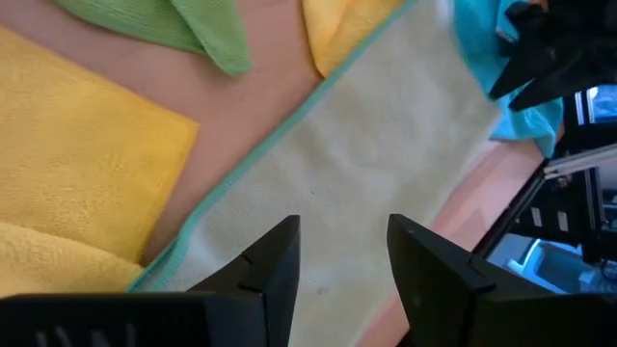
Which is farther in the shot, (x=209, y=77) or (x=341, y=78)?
(x=341, y=78)

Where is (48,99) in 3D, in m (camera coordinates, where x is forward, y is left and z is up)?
(0.152, 0.129, 0.038)

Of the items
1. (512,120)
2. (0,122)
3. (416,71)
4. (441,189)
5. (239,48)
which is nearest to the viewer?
(0,122)

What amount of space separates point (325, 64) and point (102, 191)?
6.95 inches

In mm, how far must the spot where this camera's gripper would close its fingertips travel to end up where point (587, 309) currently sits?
77

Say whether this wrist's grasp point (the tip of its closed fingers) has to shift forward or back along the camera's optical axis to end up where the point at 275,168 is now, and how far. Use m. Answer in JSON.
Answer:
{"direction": "forward", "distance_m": 0.119}

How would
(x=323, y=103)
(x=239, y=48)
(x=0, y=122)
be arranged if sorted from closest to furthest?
(x=0, y=122)
(x=239, y=48)
(x=323, y=103)

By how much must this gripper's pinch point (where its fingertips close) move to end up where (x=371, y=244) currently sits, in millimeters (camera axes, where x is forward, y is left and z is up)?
(181, -46, -44)

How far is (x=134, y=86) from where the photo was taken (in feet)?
0.57

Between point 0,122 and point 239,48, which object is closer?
point 0,122

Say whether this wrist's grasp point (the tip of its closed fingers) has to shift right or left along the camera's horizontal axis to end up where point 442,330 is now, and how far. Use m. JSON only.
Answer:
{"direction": "right", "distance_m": 0.018}

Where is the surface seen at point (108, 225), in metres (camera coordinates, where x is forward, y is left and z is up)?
(0.168, 0.110, -0.026)

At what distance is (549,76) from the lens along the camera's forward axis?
0.30 meters

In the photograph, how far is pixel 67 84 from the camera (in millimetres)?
156

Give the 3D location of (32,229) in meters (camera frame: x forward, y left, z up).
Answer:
(0.150, 0.135, -0.026)

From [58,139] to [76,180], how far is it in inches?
0.87

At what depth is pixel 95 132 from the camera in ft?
0.54

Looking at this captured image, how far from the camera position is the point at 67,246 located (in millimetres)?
152

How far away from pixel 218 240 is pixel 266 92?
10.7 centimetres

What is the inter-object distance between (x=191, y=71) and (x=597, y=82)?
353 millimetres

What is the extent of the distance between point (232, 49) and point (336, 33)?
0.318 ft

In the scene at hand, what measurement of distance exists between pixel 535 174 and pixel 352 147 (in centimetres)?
38.9

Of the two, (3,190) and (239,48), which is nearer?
(3,190)

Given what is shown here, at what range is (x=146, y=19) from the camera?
0.566ft

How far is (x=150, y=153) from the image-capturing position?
0.18 metres

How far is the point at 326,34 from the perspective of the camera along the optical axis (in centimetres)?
24.6

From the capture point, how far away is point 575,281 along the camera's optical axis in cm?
113.2
